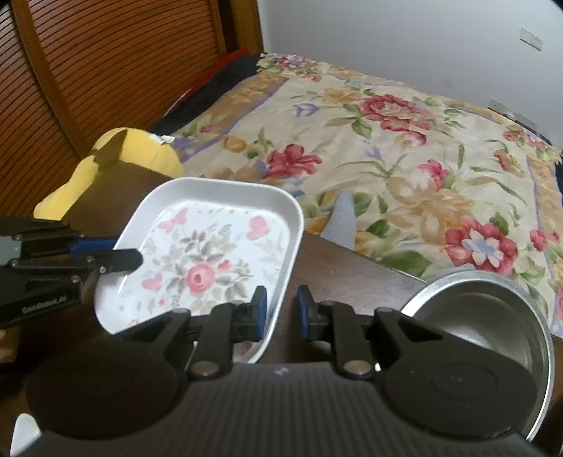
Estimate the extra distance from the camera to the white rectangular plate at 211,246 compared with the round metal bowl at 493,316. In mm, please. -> About 65 mm
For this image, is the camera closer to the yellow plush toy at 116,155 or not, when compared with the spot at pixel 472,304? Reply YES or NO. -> NO
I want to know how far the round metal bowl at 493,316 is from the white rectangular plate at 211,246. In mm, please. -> About 198 mm
